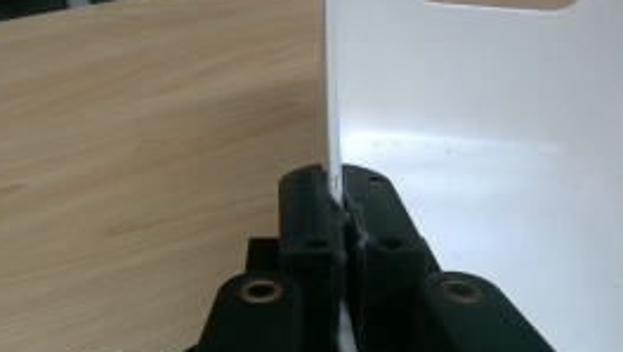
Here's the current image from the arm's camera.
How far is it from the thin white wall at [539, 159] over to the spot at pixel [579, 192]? 2.6 centimetres
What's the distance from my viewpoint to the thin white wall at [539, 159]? 28.6 centimetres
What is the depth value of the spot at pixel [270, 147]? 31.7 centimetres
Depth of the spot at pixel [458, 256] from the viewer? 25.2 centimetres
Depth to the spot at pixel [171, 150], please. 30.9 centimetres
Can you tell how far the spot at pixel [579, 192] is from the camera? 27.7 centimetres
